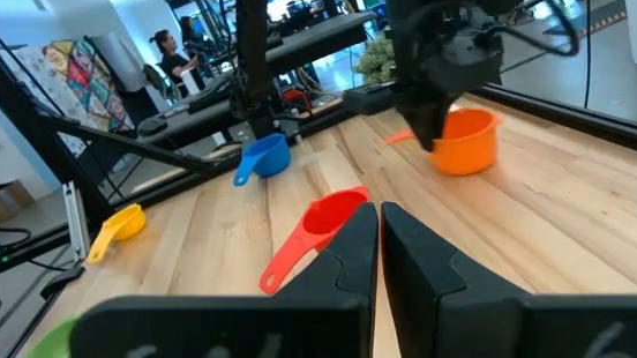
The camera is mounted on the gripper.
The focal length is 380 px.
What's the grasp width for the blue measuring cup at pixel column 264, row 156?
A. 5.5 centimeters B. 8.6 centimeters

B

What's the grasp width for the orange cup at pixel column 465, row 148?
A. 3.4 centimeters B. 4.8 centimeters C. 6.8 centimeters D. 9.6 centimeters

C

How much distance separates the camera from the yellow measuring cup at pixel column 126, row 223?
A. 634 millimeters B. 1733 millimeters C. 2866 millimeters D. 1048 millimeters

A

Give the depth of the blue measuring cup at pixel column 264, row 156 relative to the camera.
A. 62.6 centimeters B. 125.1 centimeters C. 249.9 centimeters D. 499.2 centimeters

A

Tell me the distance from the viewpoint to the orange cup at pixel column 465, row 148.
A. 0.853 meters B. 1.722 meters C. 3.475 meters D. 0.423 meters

D

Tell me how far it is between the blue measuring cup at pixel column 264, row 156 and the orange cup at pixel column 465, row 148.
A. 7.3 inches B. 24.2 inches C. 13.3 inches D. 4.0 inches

C

